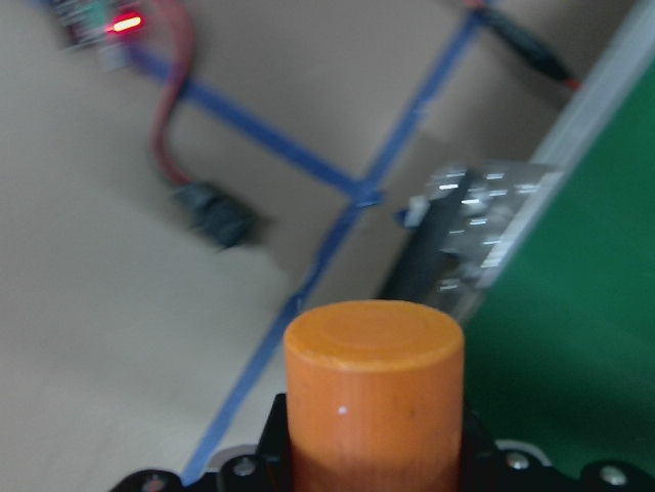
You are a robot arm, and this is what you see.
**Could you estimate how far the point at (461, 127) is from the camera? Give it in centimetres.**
24.7 centimetres

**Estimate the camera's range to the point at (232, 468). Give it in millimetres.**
109 millimetres

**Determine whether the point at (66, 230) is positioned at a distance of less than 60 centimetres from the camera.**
Yes

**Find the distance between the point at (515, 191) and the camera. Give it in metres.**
0.188 metres

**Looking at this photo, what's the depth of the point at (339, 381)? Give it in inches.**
4.1 inches

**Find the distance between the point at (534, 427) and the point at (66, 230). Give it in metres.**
0.234 metres

